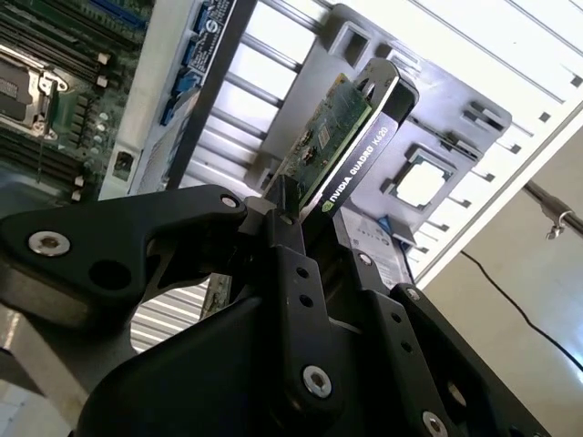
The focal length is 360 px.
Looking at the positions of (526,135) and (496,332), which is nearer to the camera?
(526,135)

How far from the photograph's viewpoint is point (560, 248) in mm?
1583

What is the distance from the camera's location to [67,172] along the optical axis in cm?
38.8

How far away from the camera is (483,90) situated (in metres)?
0.36

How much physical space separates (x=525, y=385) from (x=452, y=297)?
3.092 ft

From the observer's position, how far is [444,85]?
0.35 meters

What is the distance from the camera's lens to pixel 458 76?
1.160 feet

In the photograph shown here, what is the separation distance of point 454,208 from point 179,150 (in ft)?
1.06

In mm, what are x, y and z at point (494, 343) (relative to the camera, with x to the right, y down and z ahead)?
(1085, 672, 1903)

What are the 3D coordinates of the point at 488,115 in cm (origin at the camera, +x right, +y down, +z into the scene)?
(19.1, -9.9, 34.5)

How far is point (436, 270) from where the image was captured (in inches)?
19.16

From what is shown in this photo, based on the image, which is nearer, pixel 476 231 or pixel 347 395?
pixel 347 395

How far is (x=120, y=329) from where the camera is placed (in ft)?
0.22

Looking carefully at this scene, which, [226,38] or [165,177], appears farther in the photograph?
[165,177]

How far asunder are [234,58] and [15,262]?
13.02 inches

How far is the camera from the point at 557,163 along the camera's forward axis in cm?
132.9

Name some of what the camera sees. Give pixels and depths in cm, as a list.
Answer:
- gpu (342, 150): 12.7 cm
